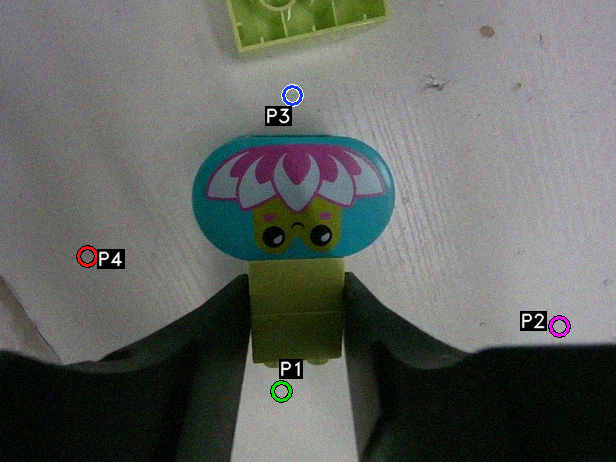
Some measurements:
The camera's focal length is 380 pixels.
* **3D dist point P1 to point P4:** 10.1cm
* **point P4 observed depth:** 14.7cm
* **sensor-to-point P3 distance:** 14.0cm
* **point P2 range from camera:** 18.1cm
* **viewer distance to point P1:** 17.3cm
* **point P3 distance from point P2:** 16.4cm
